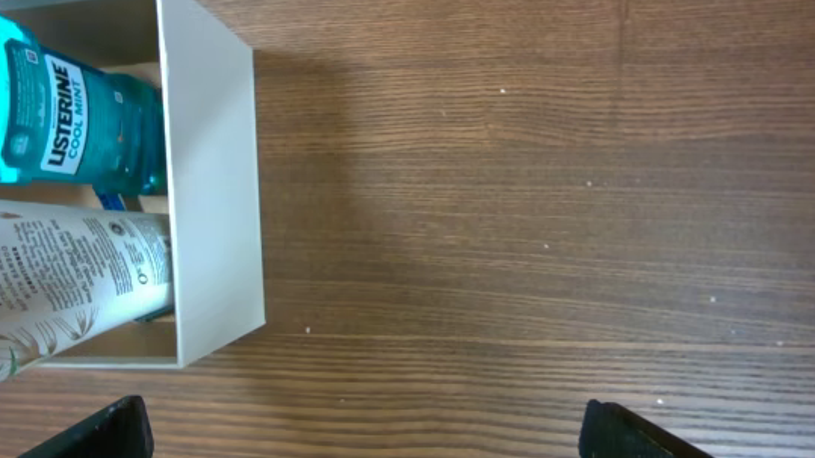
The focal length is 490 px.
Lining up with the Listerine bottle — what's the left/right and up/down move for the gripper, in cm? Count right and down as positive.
-16, -3
